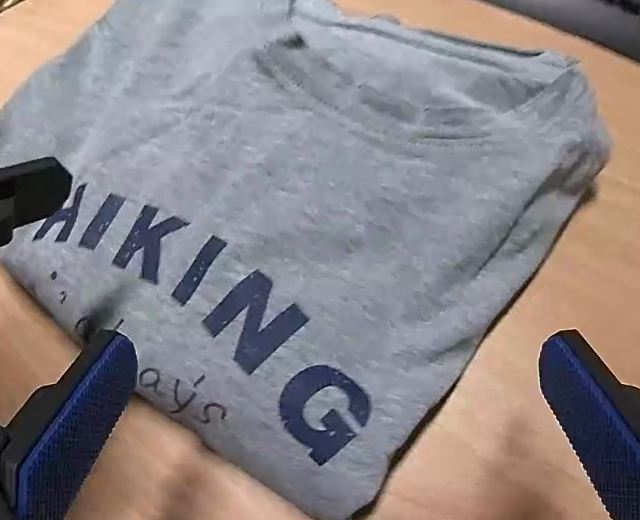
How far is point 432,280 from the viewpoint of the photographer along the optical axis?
169mm

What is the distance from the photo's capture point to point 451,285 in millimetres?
169

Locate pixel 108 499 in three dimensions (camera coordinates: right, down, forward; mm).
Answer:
(-75, 89, 150)

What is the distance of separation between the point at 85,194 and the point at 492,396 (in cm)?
17.5

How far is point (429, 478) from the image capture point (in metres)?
0.150

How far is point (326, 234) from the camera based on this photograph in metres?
0.174

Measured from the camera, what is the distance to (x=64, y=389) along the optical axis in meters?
0.088

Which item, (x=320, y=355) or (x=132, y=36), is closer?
(x=320, y=355)

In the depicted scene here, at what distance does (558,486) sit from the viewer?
14.6cm

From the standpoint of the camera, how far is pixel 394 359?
0.155 metres

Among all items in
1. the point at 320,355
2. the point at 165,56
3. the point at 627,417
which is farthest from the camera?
the point at 165,56

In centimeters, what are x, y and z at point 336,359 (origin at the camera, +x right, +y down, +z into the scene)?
(0.5, 3.2, 15.3)

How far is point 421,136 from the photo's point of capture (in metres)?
0.183

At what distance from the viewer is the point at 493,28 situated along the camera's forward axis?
25.0 cm

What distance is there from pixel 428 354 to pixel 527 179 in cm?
7.5

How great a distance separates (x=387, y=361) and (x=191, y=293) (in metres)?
0.068

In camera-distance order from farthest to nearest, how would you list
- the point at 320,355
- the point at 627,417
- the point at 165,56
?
the point at 165,56 → the point at 320,355 → the point at 627,417

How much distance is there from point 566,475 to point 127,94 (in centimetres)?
24.6

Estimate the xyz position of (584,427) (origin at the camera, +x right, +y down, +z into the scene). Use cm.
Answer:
(5.4, 3.7, 8.7)

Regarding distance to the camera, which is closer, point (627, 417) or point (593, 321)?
point (627, 417)

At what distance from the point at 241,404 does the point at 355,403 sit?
1.38 inches

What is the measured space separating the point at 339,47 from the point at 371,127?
0.044 meters
